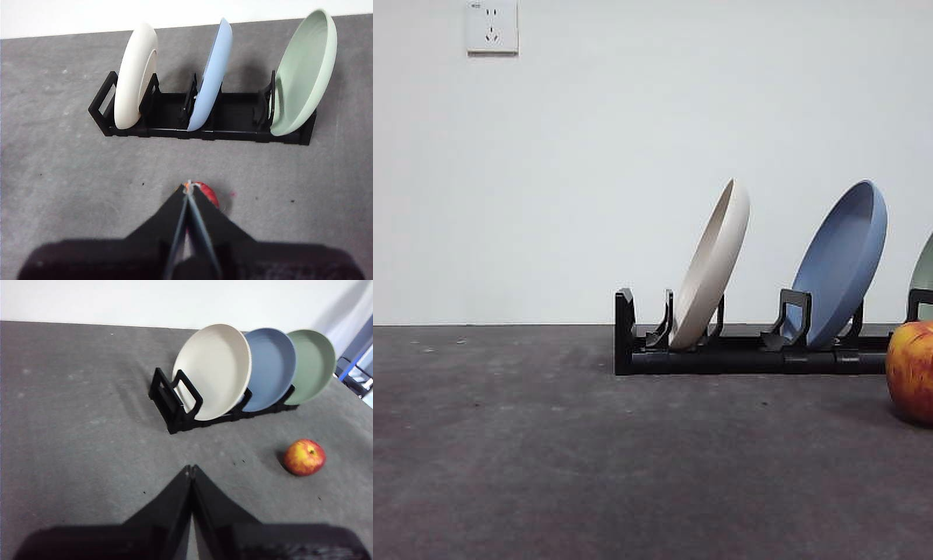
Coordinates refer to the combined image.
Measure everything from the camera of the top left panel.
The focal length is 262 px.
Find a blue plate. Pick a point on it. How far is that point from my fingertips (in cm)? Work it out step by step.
Where the fingertips would meet: at (190, 190), depth ≈ 13.4 cm
Blue plate: at (209, 73), depth ≈ 37.1 cm
Ahead = object depth - fingertip depth = 37.1 - 13.4 = 23.7 cm
Right of the fingertips ≈ 2.7 cm
Down from the fingertips ≈ -11.8 cm
Total distance = √(ahead² + right² + down²) = √(23.7² + 2.7² + (-11.8)²) = 26.6 cm
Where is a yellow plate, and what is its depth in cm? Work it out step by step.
Position in the image: (136, 74)
Opposite edges: (121, 129), (149, 25)
Size in the image = √((149 - 121)² + (129 - 25)²) = 108 px
Actual size ≈ 18.2 cm
Depth = focal length × actual size / size in the image = 262 × 18.2 / 108 = 44.2 cm
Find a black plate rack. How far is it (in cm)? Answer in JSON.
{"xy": [168, 116], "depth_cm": 55.5}
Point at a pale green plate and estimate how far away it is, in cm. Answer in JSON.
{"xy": [304, 73], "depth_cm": 43.3}
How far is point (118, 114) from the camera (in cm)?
42.6
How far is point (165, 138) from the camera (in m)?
0.527
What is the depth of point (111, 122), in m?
0.549
